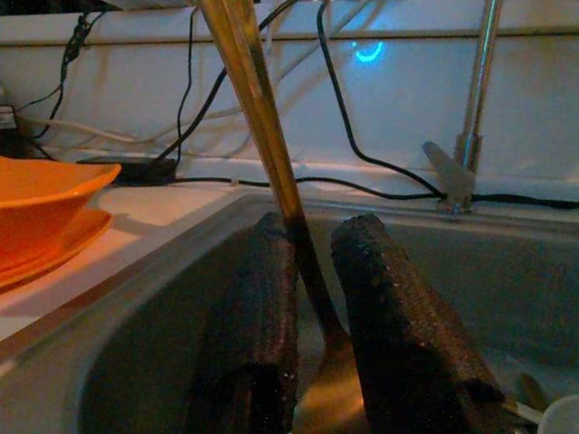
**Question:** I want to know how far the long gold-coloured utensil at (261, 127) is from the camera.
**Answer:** 79 mm

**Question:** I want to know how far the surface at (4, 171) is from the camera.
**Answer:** 337 mm

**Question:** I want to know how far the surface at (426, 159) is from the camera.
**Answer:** 460 mm

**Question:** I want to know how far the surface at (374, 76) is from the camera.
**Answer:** 447 mm

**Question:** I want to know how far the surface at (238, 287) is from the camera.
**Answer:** 69 mm

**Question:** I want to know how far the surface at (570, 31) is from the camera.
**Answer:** 381 mm

